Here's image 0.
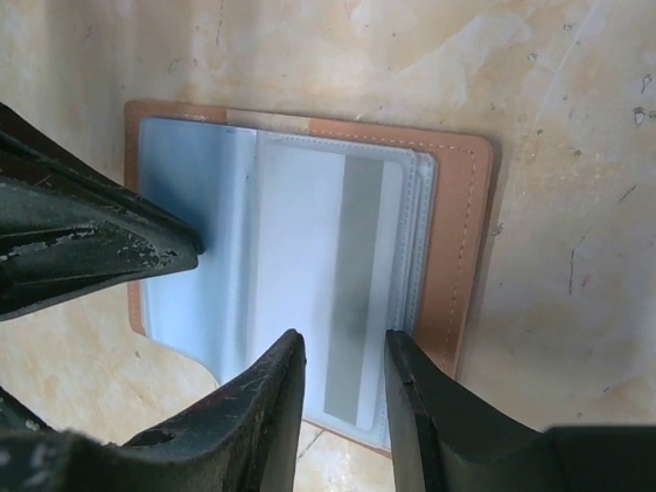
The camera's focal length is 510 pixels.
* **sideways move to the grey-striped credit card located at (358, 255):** right 0.4 cm
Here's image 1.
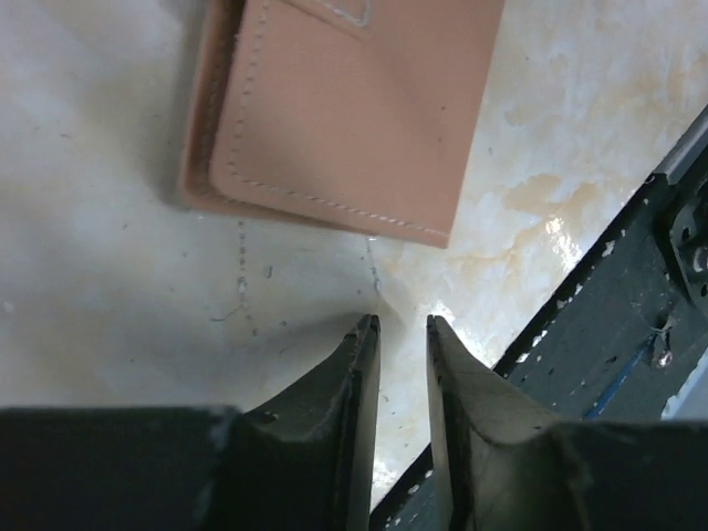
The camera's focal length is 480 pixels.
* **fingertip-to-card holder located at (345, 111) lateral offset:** left 1.3 cm
